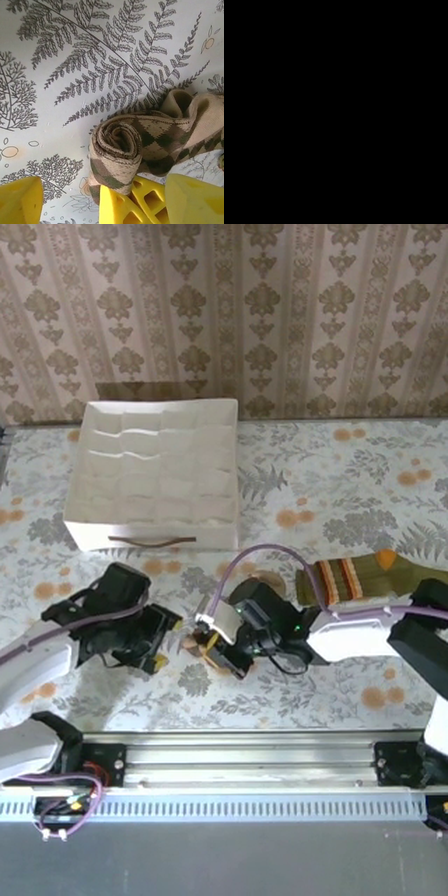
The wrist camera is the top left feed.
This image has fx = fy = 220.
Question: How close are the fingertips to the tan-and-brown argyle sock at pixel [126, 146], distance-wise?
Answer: 0.041 meters

